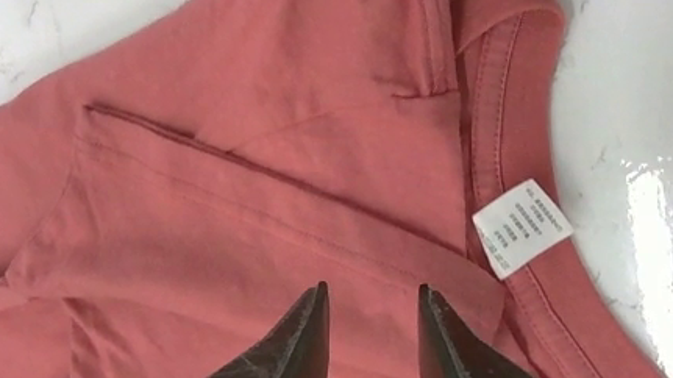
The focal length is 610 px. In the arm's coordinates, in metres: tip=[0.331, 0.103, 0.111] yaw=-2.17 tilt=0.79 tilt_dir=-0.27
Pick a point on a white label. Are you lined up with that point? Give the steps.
White label: at (523, 222)
Going straight down, the gripper lands at: (447, 242)
Error right in the image ≈ 0.028 m
Error up in the image ≈ 0.008 m
Image right, in the arm's axes = (cos(yaw), sin(yaw)) = (cos(-2.17), sin(-2.17)) = (-0.564, -0.826)
Image up, in the arm's axes = (-sin(yaw), cos(yaw)) = (0.826, -0.564)
Move = error right × image right + error up × image up = 0.028 × (-0.564, -0.826) + 0.008 × (0.826, -0.564) = (-0.009, -0.028) m
Target = tip + move = (0.331, 0.103) + (-0.009, -0.028) = (0.322, 0.075) m
Length of the move = √((-0.009)² + (-0.028)²) = 0.029 m
Lined up (within 0.02 m)? 0.029 ≥ 0.02, so no
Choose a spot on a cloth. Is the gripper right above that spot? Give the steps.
Cloth: at (311, 125)
Going straight down, the gripper lands at: (447, 242)
Error right in the image ≈ -0.055 m
Error up in the image ≈ 0.046 m
Image right, in the arm's axes = (cos(yaw), sin(yaw)) = (cos(-2.17), sin(-2.17)) = (-0.564, -0.826)
Image up, in the arm's axes = (-sin(yaw), cos(yaw)) = (0.826, -0.564)
Move = error right × image right + error up × image up = -0.055 × (-0.564, -0.826) + 0.046 × (0.826, -0.564) = (0.069, 0.019) m
Target = tip + move = (0.331, 0.103) + (0.069, 0.019) = (0.400, 0.122) m
Length of the move = √(0.069² + 0.019²) = 0.072 m
Lined up (within 0.02 m)? 0.072 ≥ 0.02, so no
